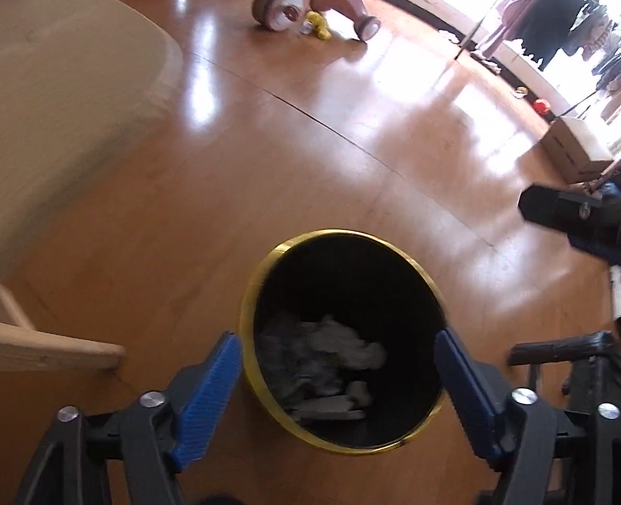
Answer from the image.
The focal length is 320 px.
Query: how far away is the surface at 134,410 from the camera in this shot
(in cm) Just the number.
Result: 6.9
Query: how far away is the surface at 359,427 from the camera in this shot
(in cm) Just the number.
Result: 39.5
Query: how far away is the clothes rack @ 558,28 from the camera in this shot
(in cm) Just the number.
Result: 117.5
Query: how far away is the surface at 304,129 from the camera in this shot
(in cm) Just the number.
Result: 84.3
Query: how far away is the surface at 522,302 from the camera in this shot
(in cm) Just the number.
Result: 83.6
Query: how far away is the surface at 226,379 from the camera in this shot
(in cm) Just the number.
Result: 9.9
